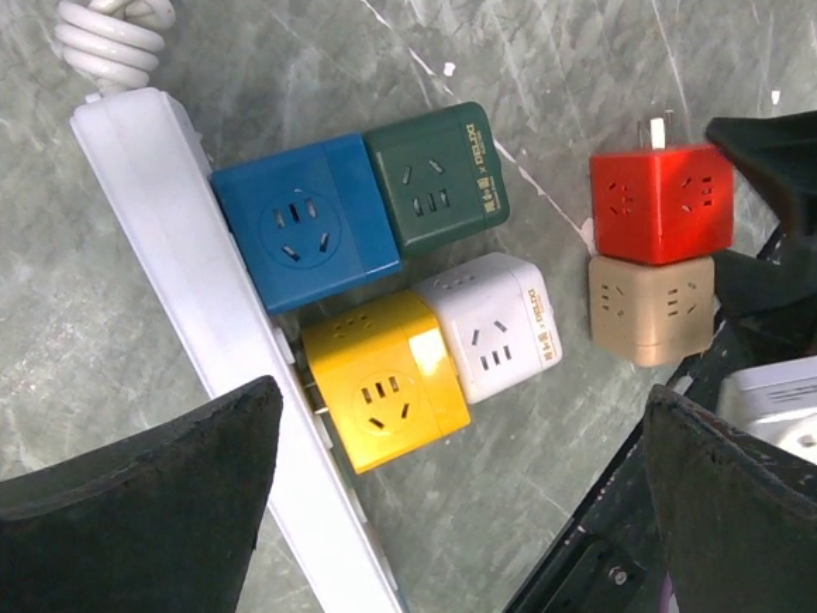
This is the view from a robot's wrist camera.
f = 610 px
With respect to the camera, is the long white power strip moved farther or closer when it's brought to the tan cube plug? Farther.
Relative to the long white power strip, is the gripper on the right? Yes.
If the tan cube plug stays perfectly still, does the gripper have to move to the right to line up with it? Yes.
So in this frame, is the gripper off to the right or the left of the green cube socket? Right.
